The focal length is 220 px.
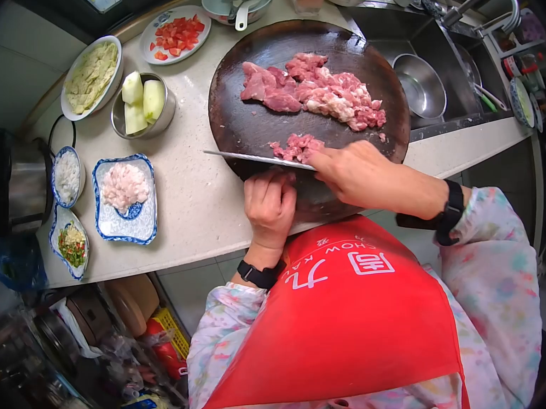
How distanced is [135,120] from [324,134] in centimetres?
36.2

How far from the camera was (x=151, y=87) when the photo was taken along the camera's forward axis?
0.327 meters

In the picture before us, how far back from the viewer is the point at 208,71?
374 mm

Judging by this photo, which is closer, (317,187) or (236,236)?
(317,187)

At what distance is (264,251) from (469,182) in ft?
5.951

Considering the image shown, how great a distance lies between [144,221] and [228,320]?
0.866 ft

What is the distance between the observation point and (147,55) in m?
0.340

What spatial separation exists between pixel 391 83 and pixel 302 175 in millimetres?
278

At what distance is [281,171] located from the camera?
0.332m

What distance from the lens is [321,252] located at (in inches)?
10.72

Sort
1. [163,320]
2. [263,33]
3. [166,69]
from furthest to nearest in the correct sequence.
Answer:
1. [163,320]
2. [166,69]
3. [263,33]

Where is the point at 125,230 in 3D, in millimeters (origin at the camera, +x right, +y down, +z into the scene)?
(-326, 60, 397)

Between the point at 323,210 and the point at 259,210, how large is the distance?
12.3cm

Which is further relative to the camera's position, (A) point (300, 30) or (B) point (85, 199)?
(B) point (85, 199)

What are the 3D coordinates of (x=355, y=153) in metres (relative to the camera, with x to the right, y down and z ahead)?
(0.092, -0.057, 0.225)

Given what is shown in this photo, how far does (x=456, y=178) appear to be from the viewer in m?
1.314

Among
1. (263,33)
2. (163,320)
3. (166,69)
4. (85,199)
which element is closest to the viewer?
(263,33)

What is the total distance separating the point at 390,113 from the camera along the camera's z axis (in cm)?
34.4

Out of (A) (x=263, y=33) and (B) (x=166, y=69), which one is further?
(B) (x=166, y=69)

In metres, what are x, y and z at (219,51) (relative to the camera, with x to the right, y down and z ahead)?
(-0.113, -0.326, 0.368)

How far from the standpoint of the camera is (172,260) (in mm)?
414

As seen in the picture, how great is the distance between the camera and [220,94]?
0.338 metres

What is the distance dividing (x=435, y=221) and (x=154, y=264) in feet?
1.686
